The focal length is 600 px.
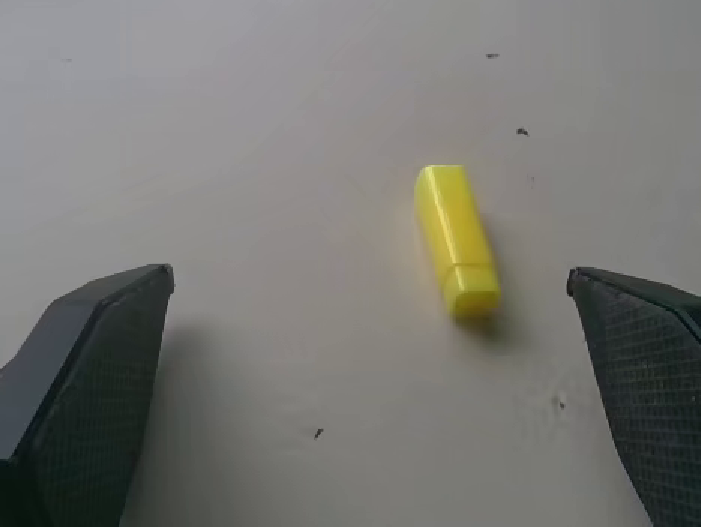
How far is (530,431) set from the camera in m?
0.107

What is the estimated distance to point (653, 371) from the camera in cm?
8.0

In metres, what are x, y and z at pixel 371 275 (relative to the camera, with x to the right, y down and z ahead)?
(0.004, 0.002, 0.126)

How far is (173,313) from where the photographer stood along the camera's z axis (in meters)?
0.115

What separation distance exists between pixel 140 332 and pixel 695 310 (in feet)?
0.244

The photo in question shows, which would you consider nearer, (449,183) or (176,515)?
(176,515)

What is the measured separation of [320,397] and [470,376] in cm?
2.9

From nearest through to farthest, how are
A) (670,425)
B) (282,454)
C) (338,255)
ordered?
(670,425), (282,454), (338,255)

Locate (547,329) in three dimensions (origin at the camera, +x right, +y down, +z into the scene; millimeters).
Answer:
(39, 13, 121)

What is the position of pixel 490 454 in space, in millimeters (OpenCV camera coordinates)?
(24, 33, 104)

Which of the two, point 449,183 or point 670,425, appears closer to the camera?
point 670,425

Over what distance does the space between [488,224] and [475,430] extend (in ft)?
0.162

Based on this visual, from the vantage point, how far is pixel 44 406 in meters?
0.059

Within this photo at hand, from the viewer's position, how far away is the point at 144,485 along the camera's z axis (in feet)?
0.310

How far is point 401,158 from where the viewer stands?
0.483 feet

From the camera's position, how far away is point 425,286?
0.413 feet

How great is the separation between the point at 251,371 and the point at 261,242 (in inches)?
1.21

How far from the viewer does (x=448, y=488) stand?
100 mm

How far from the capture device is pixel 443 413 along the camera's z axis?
0.108 meters

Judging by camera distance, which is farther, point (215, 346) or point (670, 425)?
point (215, 346)

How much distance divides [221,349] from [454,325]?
1.81 inches

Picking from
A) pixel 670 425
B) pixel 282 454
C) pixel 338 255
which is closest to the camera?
pixel 670 425
